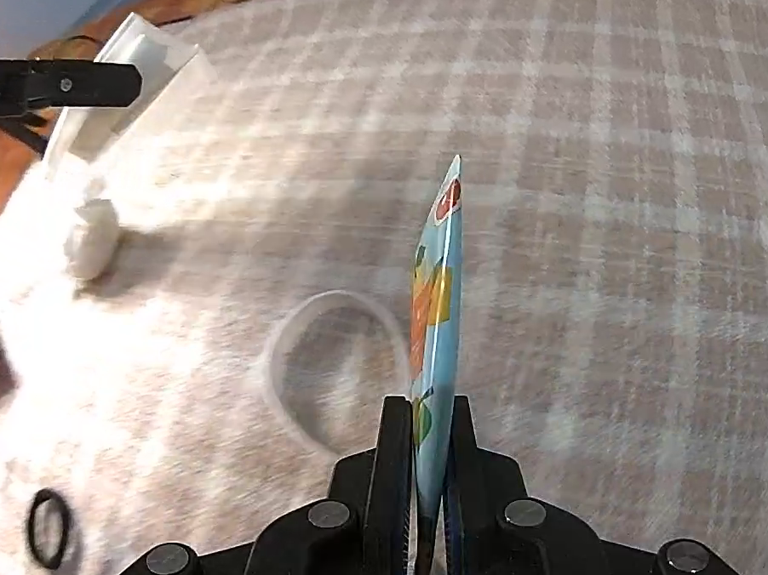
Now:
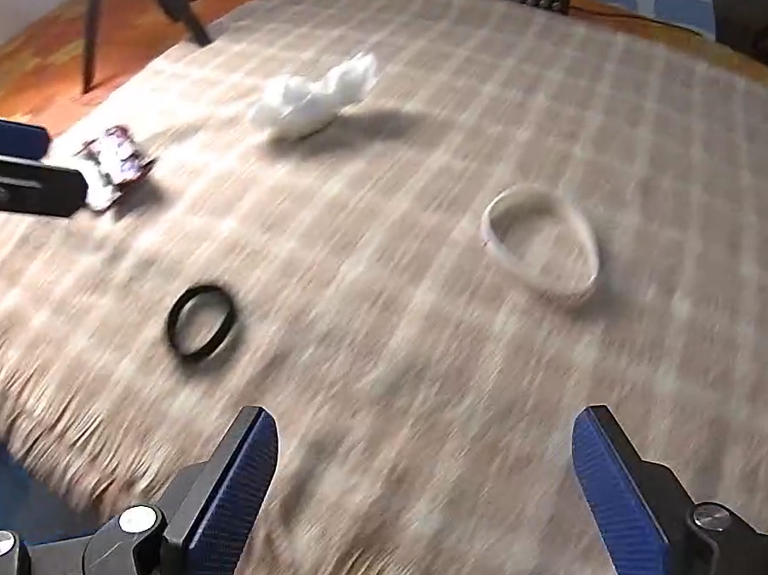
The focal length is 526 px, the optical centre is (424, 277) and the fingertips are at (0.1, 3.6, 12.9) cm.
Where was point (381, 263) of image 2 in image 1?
[176, 443]
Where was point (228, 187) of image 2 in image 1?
[56, 358]
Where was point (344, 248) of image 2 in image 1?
[144, 427]
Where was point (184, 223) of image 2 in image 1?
[29, 412]
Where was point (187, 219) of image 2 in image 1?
[31, 407]
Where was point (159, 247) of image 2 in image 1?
[17, 444]
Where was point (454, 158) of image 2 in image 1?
[254, 260]
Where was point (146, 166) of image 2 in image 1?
out of view
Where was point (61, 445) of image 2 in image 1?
out of view
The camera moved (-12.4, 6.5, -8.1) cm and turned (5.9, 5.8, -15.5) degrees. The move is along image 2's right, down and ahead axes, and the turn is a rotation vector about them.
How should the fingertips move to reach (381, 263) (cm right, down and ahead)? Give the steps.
Match in image 1: (176, 443)
Lens distortion: too large to triangulate
Depth by eye ≈ 26.4 cm
Right of the camera = (x - centre x) · depth / focal length = (381 - 424) · 26.4 / 526 = -2.2 cm
Down from the camera = (y - centre y) · depth / focal length = (263 - 277) · 26.4 / 526 = -0.7 cm
From the fingertips = (right, down, depth) - fingertips = (-2.2, -0.7, 26.4) - (0.1, 3.6, 12.9) = (-2.3, -4.3, 13.5) cm
If I closed now, would that point be between the fingertips? no
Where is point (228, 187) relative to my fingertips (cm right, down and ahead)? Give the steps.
Match in image 1: (56, 358)
Lens distortion: too large to triangulate
Depth by eye ≈ 30.0 cm
Right of the camera ≈ -11.9 cm
Down from the camera ≈ -5.5 cm
From the fingertips = (right, down, depth) - fingertips = (-11.9, -5.5, 30.0) - (0.1, 3.6, 12.9) = (-12.0, -9.1, 17.1) cm
If I closed now, would that point be between the fingertips? no
